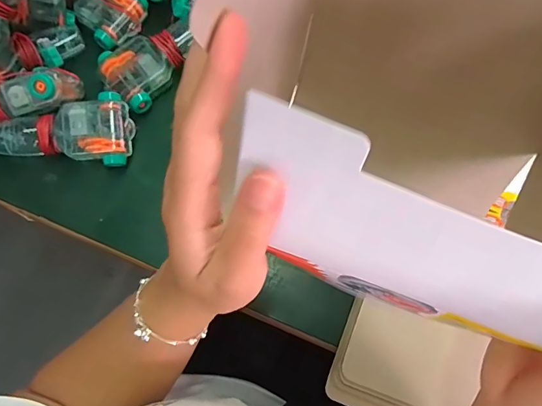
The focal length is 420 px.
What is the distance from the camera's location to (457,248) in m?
0.18

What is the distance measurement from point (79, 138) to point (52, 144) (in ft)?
0.08

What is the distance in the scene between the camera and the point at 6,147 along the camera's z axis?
0.38 meters

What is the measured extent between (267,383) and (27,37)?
0.45 meters

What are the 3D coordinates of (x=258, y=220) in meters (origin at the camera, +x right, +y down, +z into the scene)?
(-0.006, 0.008, 0.176)

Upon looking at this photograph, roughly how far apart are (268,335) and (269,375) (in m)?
0.05

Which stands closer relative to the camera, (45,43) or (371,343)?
(371,343)

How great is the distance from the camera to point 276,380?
0.50 metres

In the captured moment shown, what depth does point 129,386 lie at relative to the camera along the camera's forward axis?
0.27 metres

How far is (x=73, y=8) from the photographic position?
16.81 inches

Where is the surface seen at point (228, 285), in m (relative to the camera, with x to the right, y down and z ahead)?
(-0.020, 0.040, 0.195)

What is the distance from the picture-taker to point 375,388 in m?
0.33

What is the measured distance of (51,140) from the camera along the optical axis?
1.214ft

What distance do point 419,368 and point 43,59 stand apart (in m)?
0.43

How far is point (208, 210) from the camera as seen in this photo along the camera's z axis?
18.8 centimetres

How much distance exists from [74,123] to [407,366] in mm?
352

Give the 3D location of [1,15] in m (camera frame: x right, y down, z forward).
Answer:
(-0.235, -0.161, 0.371)

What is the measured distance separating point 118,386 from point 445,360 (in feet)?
0.80

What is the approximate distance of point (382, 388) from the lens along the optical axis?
332mm
